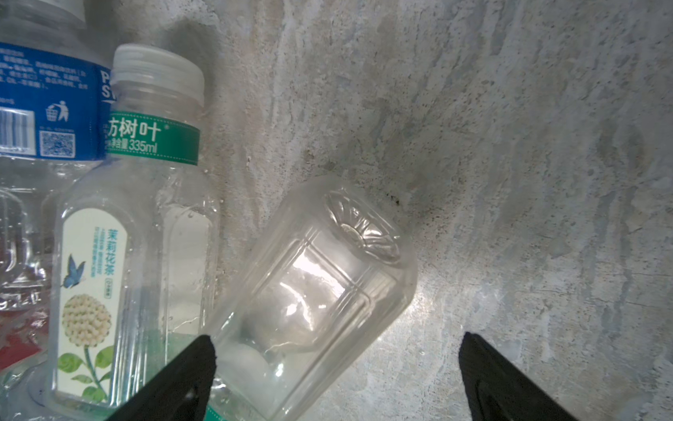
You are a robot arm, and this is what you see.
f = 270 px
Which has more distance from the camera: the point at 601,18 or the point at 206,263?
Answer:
the point at 206,263
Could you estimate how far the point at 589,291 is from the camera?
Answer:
about 0.133 m
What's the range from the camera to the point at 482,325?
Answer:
about 0.146 m
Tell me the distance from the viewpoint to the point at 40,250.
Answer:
about 0.133 m
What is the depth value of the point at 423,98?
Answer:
about 0.133 m
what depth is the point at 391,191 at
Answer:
about 0.143 m
